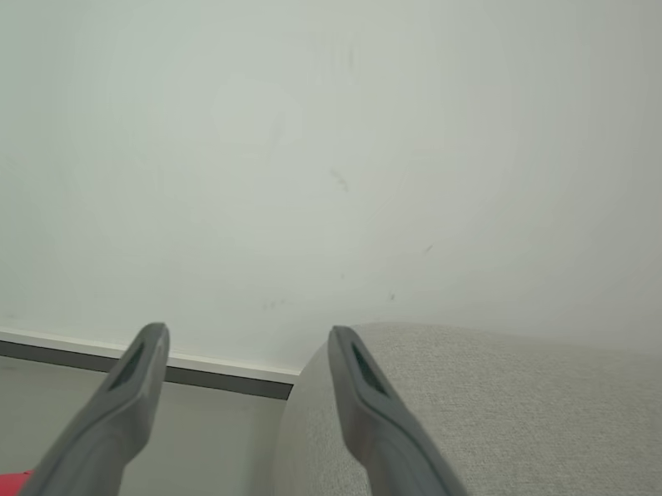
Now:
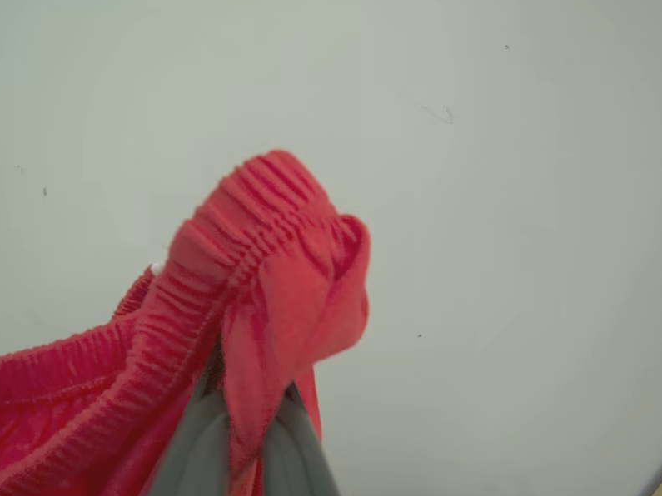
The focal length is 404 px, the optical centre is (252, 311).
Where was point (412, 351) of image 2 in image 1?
[655, 156]
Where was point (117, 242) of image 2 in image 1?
[368, 81]
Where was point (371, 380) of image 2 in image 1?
[609, 192]
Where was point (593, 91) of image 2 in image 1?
out of view
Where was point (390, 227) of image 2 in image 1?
[635, 19]
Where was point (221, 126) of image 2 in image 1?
out of view
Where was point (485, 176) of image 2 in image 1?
out of view
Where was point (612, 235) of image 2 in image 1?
out of view
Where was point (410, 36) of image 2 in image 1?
out of view
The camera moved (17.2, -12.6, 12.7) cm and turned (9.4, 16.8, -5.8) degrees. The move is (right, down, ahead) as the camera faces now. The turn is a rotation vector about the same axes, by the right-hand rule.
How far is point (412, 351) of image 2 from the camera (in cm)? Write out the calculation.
Same point in image 1: (655, 156)
Lens distortion: too large to triangulate
Depth ≈ 58.1 cm
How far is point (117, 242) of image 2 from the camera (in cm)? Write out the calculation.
Same point in image 1: (368, 81)
Lens distortion: small
With the camera's turn undone = (368, 81) rotated by (-9.4, -16.8, 5.8) degrees = (260, 175)
Disparity in x = 260 - 117 = 143 px
Pixels from centre = 260 - 252 = 8 px
Depth = (focal length × move right - pixels from centre × move ahead) / disparity = (404 × 17.2 - 8 × 12.7) / 143 = (6948.8 - 101.6) / 143 = 6847.2 / 143 = 47.9 cm
